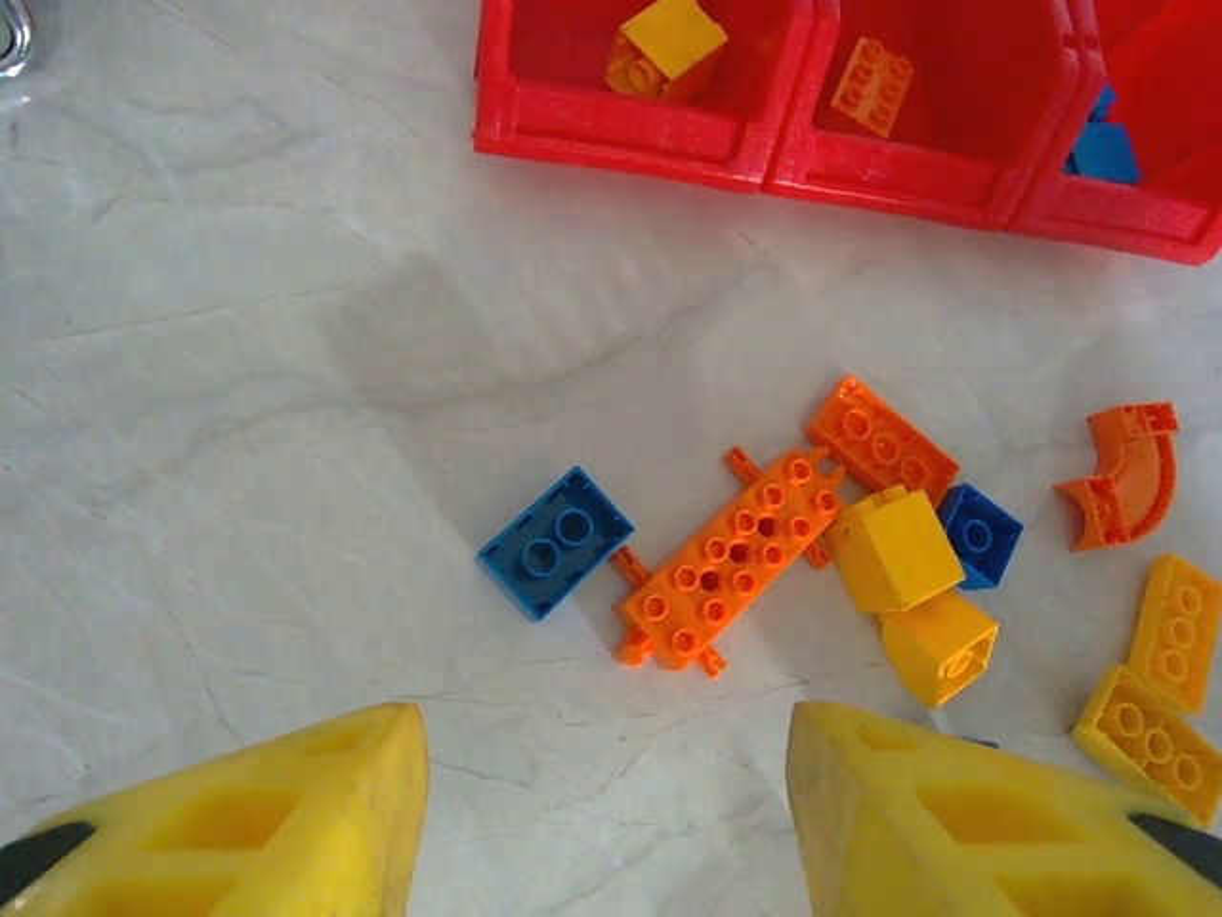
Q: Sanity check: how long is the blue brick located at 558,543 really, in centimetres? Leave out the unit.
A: 4.8
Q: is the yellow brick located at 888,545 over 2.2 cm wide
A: Yes.
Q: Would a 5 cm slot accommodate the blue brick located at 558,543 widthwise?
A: Yes.
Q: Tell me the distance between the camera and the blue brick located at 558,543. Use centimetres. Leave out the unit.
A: 26.7
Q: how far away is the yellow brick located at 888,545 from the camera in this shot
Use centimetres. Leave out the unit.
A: 28.4
